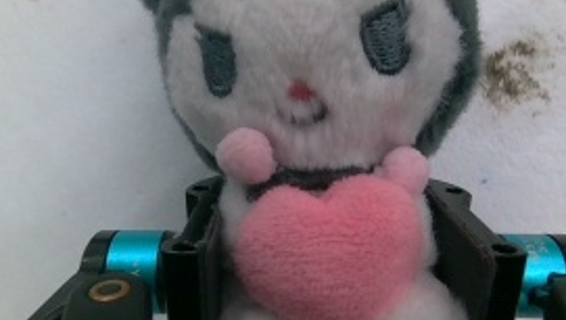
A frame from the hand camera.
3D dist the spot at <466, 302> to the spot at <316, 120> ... 0.04 m.
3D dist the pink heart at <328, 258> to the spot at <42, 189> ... 0.11 m.
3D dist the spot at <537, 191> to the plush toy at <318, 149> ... 0.09 m.
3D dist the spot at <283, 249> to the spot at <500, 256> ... 0.03 m.
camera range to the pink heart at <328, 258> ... 0.06 m.
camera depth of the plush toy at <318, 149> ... 0.07 m.
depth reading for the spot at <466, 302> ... 0.08 m.
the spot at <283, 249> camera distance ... 0.06 m.
